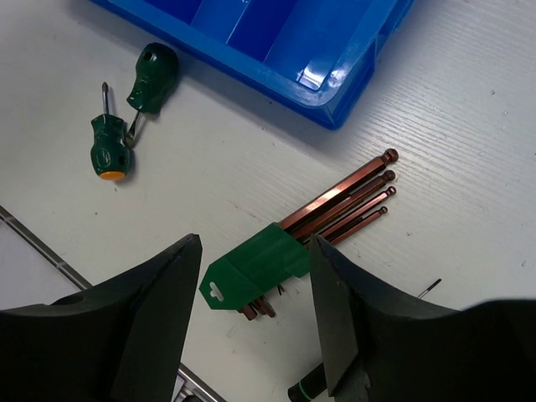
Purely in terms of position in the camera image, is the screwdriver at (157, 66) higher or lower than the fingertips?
Higher.
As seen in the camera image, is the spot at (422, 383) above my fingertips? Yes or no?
No.
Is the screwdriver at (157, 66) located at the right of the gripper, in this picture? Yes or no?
no
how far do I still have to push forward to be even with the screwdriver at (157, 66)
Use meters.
0.19 m.
